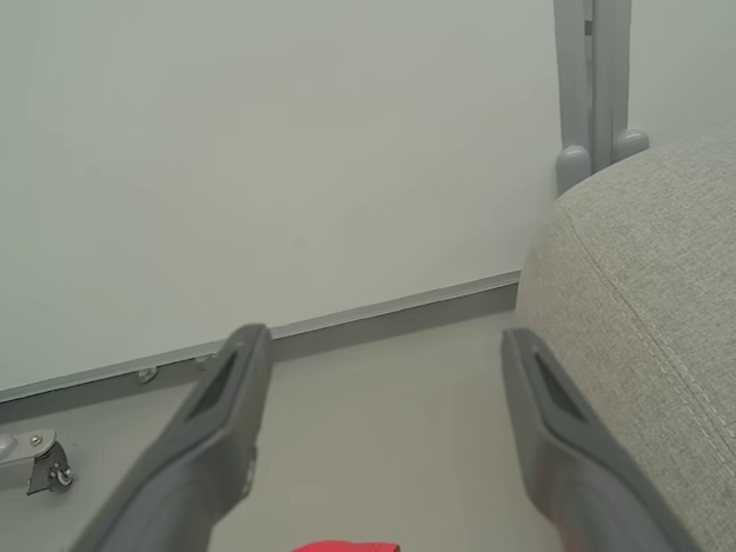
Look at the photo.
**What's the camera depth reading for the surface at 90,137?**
65.5 centimeters.

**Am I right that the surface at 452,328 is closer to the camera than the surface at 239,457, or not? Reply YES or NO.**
NO.

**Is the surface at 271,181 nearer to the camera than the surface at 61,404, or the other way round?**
The surface at 271,181.

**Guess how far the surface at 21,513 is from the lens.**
75.1 centimeters.

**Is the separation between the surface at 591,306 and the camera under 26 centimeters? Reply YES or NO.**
NO.

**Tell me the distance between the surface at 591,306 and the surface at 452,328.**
49.2 centimeters.

